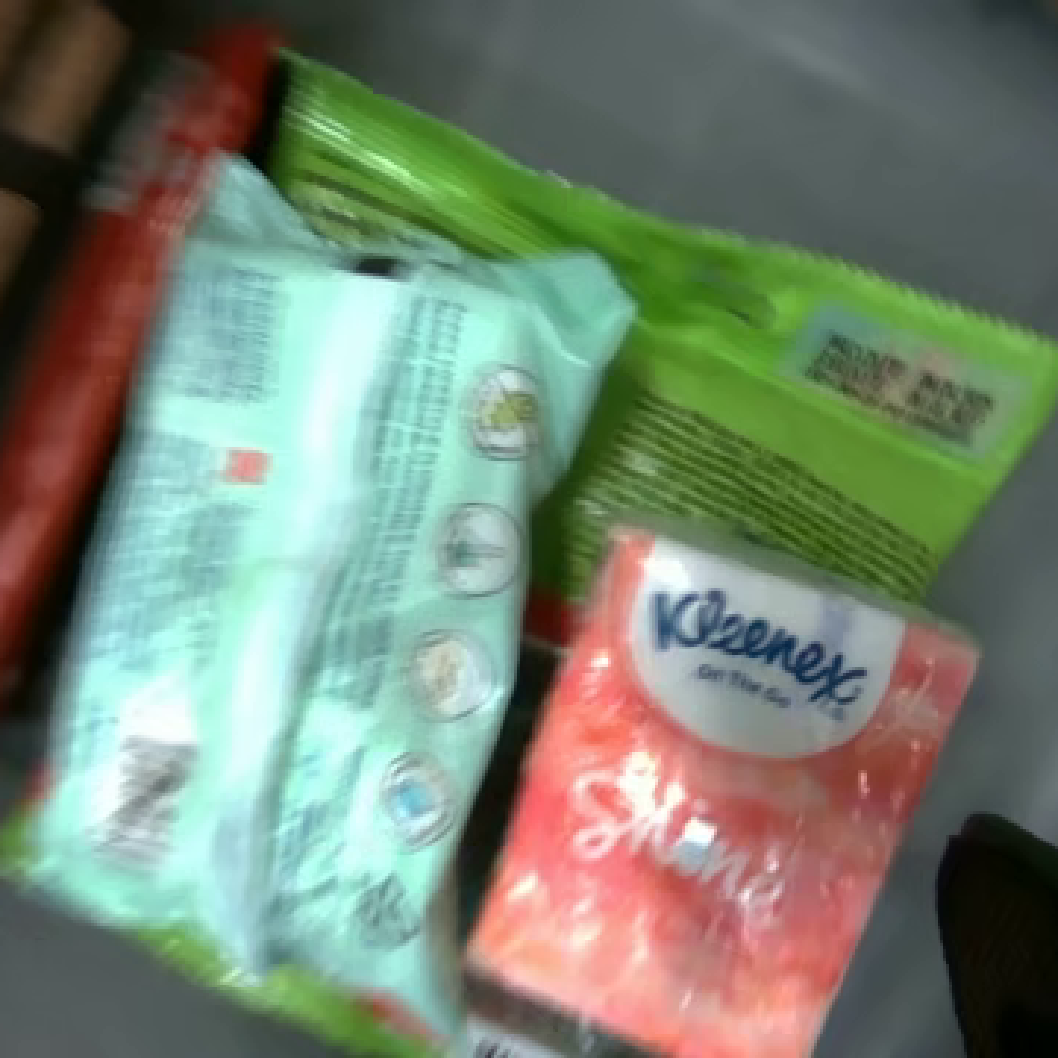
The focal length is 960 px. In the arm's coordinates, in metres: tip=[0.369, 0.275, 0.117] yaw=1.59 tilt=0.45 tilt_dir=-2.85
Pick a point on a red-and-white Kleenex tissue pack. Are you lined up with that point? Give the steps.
Red-and-white Kleenex tissue pack: pixel (756, 695)
Where the gripper would land: (501, 757)
Error right in the picture ≈ 0.035 m
Error up in the picture ≈ 0.010 m
Picture right, in the arm's axes = (cos(yaw), sin(yaw)) = (cos(1.59), sin(1.59)) = (-0.019, 1.000)
Picture up, in the arm's axes = (-sin(yaw), cos(yaw)) = (-1.000, -0.019)
Move = error right × picture right + error up × picture up = 0.035 × (-0.019, 1.000) + 0.010 × (-1.000, -0.019) = (-0.011, 0.035) m
Goal = tip + move = (0.369, 0.275) + (-0.011, 0.035) = (0.358, 0.310) m
Length of the move = √((-0.011)² + 0.035²) = 0.037 m
Lined up (within 0.02 m)? 0.037 ≥ 0.02, so no
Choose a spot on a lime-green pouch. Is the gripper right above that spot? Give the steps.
Lime-green pouch: pixel (824, 412)
Where the gripper would land: (501, 757)
Error right in the picture ≈ 0.052 m
Error up in the picture ≈ 0.053 m
Picture right, in the arm's axes = (cos(yaw), sin(yaw)) = (cos(1.59), sin(1.59)) = (-0.019, 1.000)
Picture up, in the arm's axes = (-sin(yaw), cos(yaw)) = (-1.000, -0.019)
Move = error right × picture right + error up × picture up = 0.052 × (-0.019, 1.000) + 0.053 × (-1.000, -0.019) = (-0.054, 0.051) m
Goal = tip + move = (0.369, 0.275) + (-0.054, 0.051) = (0.315, 0.326) m
Length of the move = √((-0.054)² + 0.051²) = 0.074 m
Lined up (within 0.02 m)? 0.074 ≥ 0.02, so no
